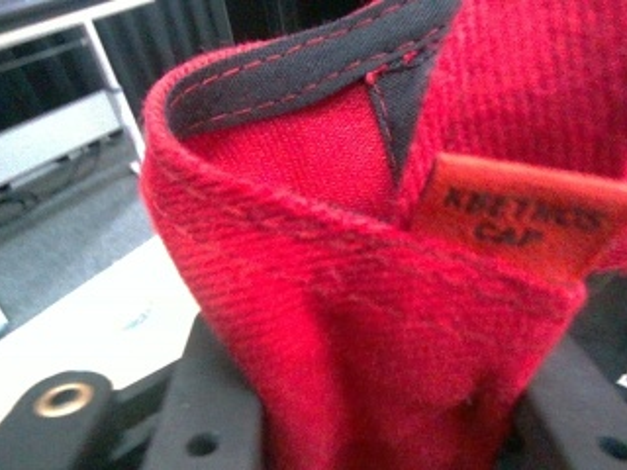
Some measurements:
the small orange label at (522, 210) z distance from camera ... 50 millimeters
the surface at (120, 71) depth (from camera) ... 2028 millimeters
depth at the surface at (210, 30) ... 2262 millimeters
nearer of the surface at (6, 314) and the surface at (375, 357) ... the surface at (375, 357)
